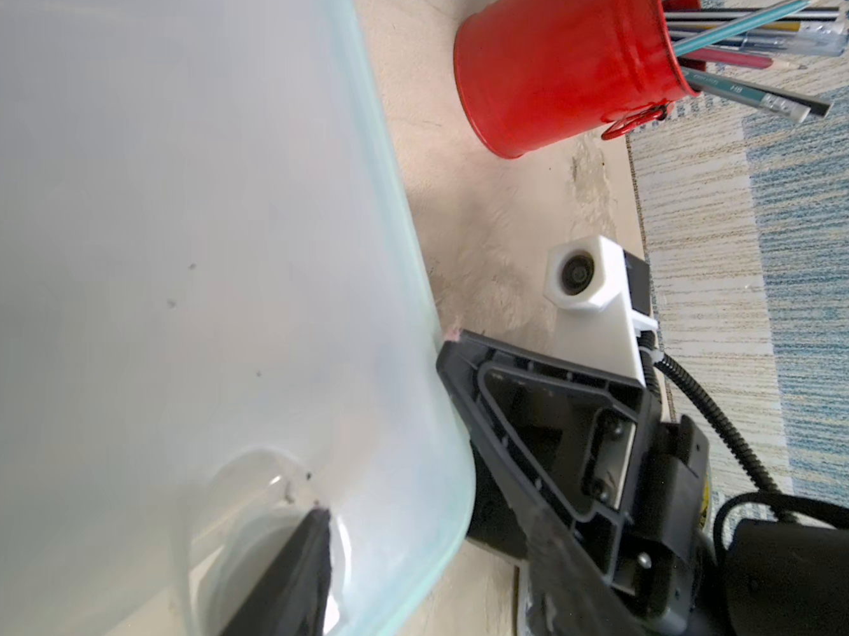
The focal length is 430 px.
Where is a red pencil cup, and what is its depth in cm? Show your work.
Position in the image: (564, 62)
Edge pixels: (454, 65), (663, 11)
Apparent size = sqrt((663 - 454)^2 + (65 - 11)^2) = 216 px
Actual size: about 10.7 cm
Distance = focal length * actual size / apparent size = 430 * 10.7 / 216 = 21.3 cm
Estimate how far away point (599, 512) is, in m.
0.146
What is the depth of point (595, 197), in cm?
37.3
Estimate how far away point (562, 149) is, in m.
0.340
